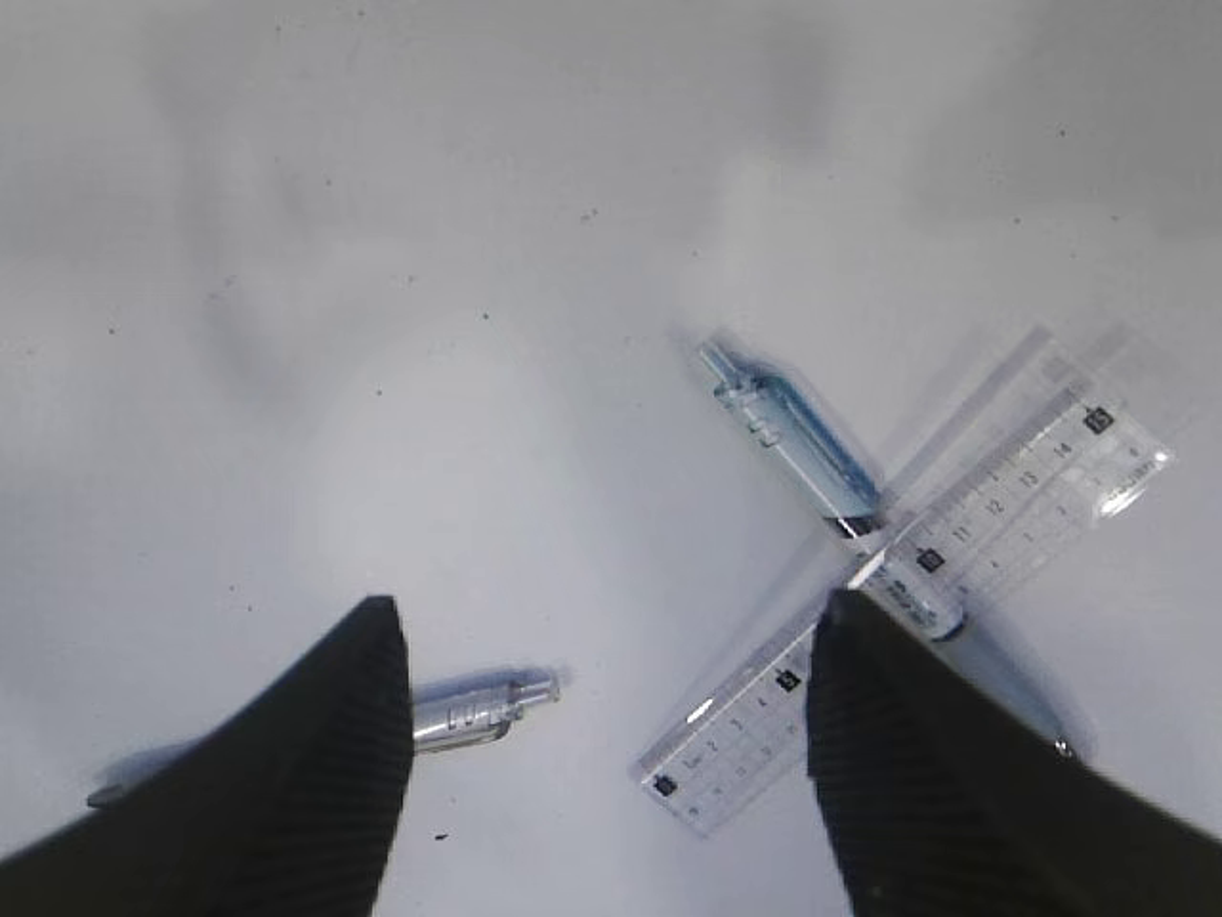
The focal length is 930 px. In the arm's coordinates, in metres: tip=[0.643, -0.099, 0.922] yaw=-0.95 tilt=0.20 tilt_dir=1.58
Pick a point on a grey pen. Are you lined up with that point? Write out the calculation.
Grey pen: pixel (766, 402)
Going straight down, the gripper lands at: (677, 373)
Offset right in the image ≈ 0.022 m
Offset up in the image ≈ -0.005 m
Image right, in the arm's axes = (cos(yaw), sin(yaw)) = (cos(-0.95), sin(-0.95)) = (0.582, -0.813)
Image up, in the arm's axes = (-sin(yaw), cos(yaw)) = (0.813, 0.582)
Move = offset right × image right + offset up × image up = 0.022 × (0.582, -0.813) + (-0.005) × (0.813, 0.582) = (0.009, -0.021) m
New position = tip + move = (0.643, -0.099) + (0.009, -0.021) = (0.652, -0.120) m
Distance to move = √(0.009² + (-0.021)²) = 0.023 m
Lined up (within 0.02 m)? 0.023 ≥ 0.02, so no
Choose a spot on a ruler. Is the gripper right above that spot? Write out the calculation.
Ruler: pixel (1075, 459)
Going straight down, the gripper lands at: (677, 373)
Offset right in the image ≈ 0.098 m
Offset up in the image ≈ -0.017 m
Image right, in the arm's axes = (cos(yaw), sin(yaw)) = (cos(-0.95), sin(-0.95)) = (0.582, -0.813)
Image up, in the arm's axes = (-sin(yaw), cos(yaw)) = (0.813, 0.582)
Move = offset right × image right + offset up × image up = 0.098 × (0.582, -0.813) + (-0.017) × (0.813, 0.582) = (0.043, -0.090) m
New position = tip + move = (0.643, -0.099) + (0.043, -0.090) = (0.686, -0.189) m
Distance to move = √(0.043² + (-0.090)²) = 0.100 m
Lined up (within 0.02 m)? 0.100 ≥ 0.02, so no
